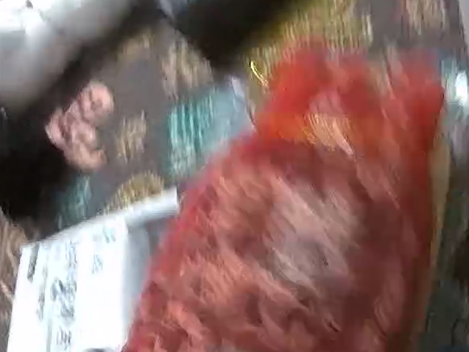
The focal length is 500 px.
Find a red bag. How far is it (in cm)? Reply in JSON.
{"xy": [266, 347], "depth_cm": 9.3}
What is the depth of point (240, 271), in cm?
9.9
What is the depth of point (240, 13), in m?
0.216
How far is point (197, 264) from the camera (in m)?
0.102
